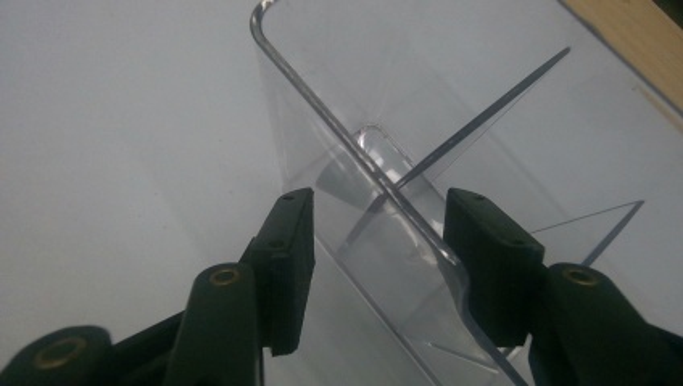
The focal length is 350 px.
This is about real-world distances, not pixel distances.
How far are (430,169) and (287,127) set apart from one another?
7.4 centimetres

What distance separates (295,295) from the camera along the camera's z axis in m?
0.071

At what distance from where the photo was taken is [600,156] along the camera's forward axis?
0.635ft

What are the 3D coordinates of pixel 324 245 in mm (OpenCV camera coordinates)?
(-8, 24, 158)

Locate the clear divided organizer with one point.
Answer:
(379, 161)

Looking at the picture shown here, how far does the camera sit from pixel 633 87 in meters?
0.213

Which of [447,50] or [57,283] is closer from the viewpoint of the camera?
[57,283]

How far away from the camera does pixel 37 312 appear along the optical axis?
13.5cm

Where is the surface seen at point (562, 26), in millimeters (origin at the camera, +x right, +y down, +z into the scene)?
(139, -105, 218)

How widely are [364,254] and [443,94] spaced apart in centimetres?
9.9

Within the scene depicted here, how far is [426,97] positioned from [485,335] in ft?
0.459

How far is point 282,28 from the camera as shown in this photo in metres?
0.189

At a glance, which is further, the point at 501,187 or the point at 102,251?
the point at 501,187

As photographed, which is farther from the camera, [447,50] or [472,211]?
[447,50]

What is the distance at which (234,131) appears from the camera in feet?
0.550

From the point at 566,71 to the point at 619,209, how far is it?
0.282ft

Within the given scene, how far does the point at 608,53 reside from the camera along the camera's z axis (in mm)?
218

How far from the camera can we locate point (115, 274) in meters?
0.142
